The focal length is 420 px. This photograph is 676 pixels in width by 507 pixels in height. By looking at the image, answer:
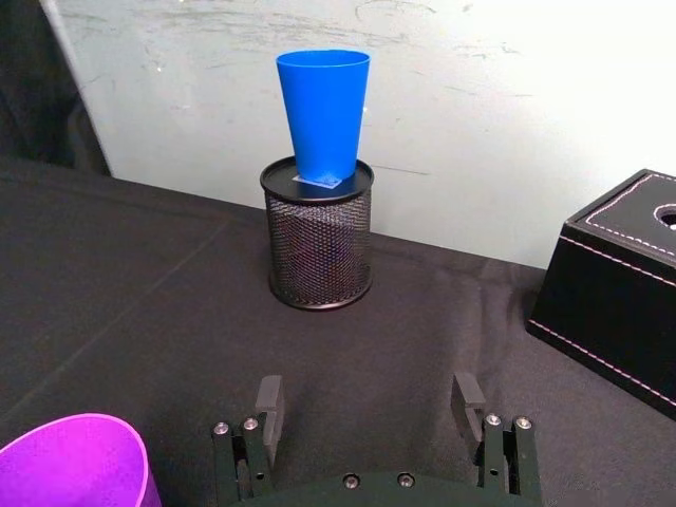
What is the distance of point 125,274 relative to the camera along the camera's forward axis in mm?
369

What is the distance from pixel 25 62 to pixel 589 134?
0.93 meters

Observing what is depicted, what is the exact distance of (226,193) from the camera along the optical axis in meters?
0.85

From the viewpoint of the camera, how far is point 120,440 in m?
0.17

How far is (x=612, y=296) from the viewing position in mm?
247

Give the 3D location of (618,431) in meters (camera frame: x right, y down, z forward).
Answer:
(0.164, 0.104, 0.241)

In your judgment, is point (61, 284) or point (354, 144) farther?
point (61, 284)

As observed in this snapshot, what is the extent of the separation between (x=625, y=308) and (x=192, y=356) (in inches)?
10.99

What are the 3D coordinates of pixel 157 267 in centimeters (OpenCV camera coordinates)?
(-16.3, 1.2, 37.7)

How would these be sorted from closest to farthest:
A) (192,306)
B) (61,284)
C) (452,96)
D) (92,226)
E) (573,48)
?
1. (192,306)
2. (61,284)
3. (92,226)
4. (573,48)
5. (452,96)

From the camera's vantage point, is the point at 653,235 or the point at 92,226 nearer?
the point at 653,235

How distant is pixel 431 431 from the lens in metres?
0.24

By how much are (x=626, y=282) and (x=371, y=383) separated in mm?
163

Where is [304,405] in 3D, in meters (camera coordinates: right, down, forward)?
(-0.020, 0.094, 0.259)

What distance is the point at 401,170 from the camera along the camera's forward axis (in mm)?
657

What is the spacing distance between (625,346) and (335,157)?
221 millimetres

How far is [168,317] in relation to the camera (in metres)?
0.32

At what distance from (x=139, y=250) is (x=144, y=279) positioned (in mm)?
48

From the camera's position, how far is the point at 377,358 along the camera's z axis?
0.29 meters

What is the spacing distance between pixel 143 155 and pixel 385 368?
0.82 m

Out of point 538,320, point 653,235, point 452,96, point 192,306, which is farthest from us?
point 452,96

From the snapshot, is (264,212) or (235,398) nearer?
(235,398)

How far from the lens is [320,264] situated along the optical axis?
303 mm
